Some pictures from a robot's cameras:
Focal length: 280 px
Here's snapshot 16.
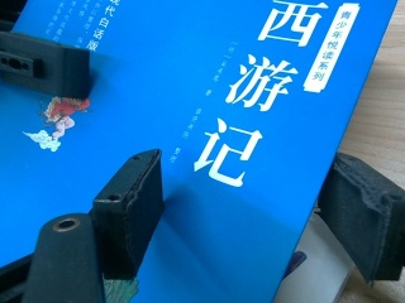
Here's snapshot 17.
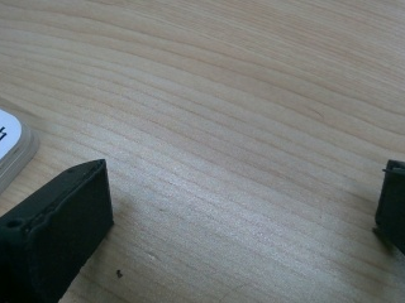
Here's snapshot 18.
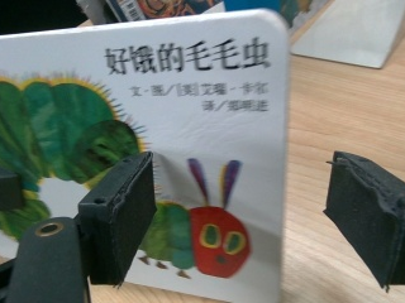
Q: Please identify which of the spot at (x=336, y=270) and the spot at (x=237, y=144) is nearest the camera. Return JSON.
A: {"result": "spot at (x=237, y=144)"}
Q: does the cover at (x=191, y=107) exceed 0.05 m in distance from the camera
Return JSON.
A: {"result": true}
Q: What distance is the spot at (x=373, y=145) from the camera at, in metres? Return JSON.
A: {"result_m": 0.167}
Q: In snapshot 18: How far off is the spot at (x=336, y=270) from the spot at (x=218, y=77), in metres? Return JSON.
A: {"result_m": 0.113}
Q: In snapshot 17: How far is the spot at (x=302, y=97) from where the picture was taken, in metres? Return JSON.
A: {"result_m": 0.116}
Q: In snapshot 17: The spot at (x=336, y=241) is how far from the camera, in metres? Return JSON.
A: {"result_m": 0.089}
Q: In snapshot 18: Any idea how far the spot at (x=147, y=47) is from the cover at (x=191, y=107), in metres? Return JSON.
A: {"result_m": 0.024}
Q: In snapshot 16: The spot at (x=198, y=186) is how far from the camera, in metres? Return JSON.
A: {"result_m": 0.096}
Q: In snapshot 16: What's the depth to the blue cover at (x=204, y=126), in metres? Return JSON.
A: {"result_m": 0.103}
